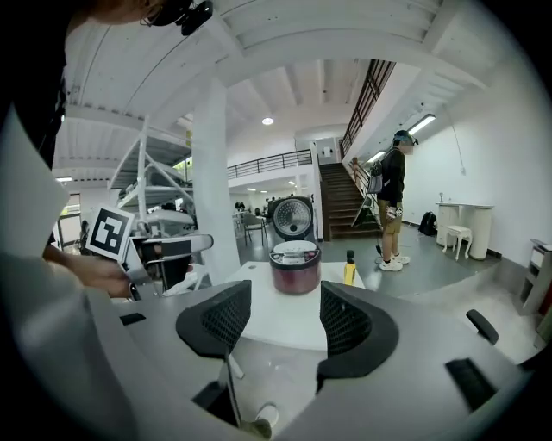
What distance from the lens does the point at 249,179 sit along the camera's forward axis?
651.4 centimetres

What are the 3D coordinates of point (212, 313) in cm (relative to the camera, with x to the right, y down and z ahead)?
(-4.1, 5.5, 6.0)

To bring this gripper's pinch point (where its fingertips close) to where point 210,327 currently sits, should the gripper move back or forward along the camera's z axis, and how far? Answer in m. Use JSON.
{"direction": "back", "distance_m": 0.051}

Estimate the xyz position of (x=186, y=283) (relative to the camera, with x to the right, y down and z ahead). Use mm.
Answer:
(-862, 578, 943)

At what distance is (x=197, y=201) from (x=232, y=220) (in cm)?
36.9

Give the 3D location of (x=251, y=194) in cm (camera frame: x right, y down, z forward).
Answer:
(-165.8, -135.6, 672.7)

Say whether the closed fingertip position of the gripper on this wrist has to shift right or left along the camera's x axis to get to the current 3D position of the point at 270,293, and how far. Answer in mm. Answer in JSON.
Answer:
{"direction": "left", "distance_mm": 55}

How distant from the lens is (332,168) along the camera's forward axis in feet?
16.992

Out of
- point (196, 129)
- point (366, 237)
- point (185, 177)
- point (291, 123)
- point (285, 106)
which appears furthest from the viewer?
point (291, 123)

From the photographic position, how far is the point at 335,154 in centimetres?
552.2

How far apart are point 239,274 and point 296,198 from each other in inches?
24.63

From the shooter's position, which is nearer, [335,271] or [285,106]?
[335,271]

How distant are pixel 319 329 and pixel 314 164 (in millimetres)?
2748

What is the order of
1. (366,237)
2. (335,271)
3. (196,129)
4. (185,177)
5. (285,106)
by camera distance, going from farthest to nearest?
(285,106) → (366,237) → (185,177) → (196,129) → (335,271)

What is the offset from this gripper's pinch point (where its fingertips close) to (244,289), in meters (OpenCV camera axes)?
(-0.024, 0.004, -0.011)

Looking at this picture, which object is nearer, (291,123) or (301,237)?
(301,237)

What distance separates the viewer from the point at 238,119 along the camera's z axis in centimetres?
499.6

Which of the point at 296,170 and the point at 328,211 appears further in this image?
the point at 296,170

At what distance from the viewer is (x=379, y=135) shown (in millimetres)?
2412

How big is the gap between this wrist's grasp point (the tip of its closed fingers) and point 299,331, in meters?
0.435

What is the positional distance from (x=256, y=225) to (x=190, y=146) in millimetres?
2197

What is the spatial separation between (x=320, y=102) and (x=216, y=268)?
23.116 feet

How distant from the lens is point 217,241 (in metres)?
1.019

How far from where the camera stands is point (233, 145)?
6.064 m

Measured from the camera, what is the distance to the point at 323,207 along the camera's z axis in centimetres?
261.5

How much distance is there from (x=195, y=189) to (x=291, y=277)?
106.4 centimetres

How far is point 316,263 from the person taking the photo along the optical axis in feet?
1.693
